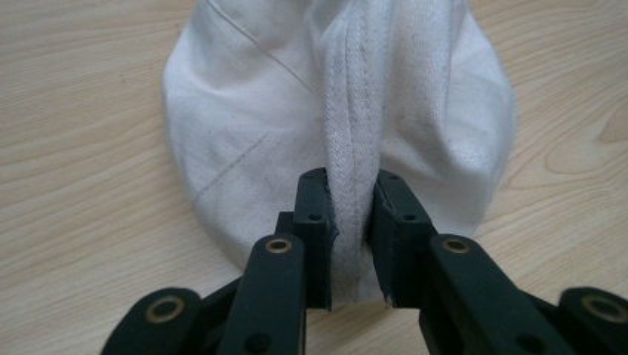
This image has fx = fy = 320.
Query: Distance to the surface at (57, 127) exceeds distance to the surface at (390, 120) by how much? No need to be exact. Tell me briefly.
Result: Approximately 7 centimeters.
Query: I wonder if the surface at (68, 65) is further away from the camera than the surface at (199, 244).
Result: Yes.
Query: Who's farther from the camera here, the surface at (565, 79) or the surface at (368, 51)? Answer in a sentence.
Result: The more distant is the surface at (565, 79).
Query: Please report the distance between the lens and the surface at (48, 280). No need to be exact. Tell me briefly.
Result: Looks like 15 centimeters.
